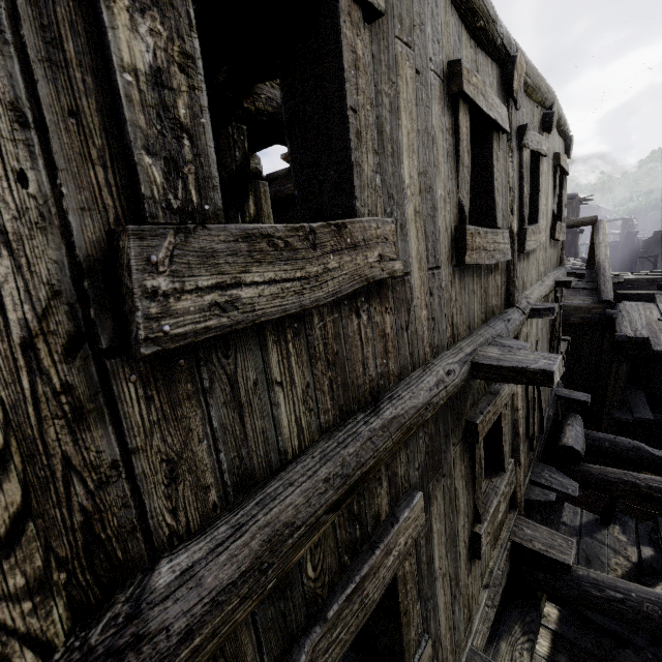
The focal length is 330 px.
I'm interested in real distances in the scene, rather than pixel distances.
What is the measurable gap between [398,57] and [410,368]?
68.8 inches

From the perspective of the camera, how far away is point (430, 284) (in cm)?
222

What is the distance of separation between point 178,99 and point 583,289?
16461mm

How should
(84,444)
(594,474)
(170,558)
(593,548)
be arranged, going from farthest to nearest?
(593,548) → (594,474) → (170,558) → (84,444)

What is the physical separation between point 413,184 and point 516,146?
2774 millimetres

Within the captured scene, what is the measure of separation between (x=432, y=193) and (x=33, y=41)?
6.67 ft

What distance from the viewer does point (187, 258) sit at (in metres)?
0.86

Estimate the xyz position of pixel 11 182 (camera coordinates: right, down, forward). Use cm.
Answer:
(-64, -30, 66)

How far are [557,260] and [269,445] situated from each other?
7.71 m

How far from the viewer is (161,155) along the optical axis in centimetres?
84

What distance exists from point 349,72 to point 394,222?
0.72 m

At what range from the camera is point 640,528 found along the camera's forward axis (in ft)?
25.7

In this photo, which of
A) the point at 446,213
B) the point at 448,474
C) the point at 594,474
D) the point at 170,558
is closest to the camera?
the point at 170,558

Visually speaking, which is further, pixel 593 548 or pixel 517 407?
pixel 593 548

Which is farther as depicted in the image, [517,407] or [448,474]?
[517,407]

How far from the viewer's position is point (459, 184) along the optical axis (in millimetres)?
2547

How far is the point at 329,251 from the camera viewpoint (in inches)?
51.9

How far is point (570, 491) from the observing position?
186 inches

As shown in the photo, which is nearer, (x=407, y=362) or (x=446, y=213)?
(x=407, y=362)

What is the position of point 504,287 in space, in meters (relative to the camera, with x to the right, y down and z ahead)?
(1.97, -0.50, 3.77)

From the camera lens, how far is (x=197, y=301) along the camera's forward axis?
0.89m

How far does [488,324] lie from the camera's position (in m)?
3.17

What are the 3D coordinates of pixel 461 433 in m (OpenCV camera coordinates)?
(1.11, 0.88, 2.81)
